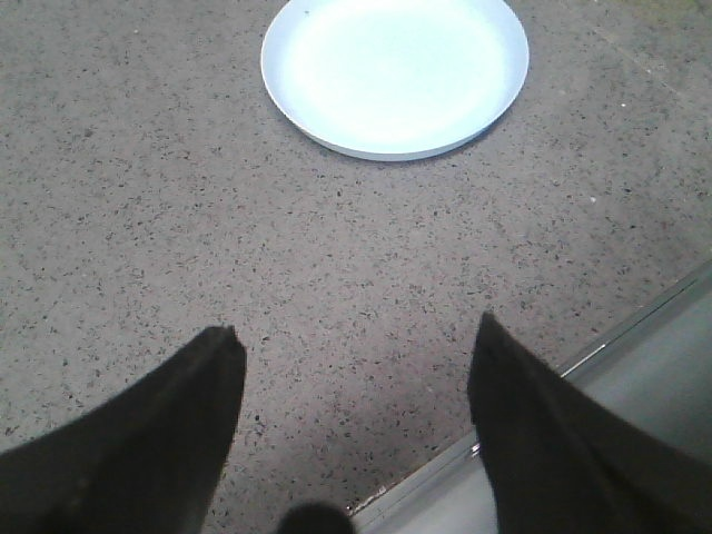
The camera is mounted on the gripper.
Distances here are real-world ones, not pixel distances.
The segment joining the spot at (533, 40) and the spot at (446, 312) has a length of 23 centimetres.
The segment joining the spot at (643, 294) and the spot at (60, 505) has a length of 31 centimetres.
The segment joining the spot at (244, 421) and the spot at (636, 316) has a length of 22 centimetres.
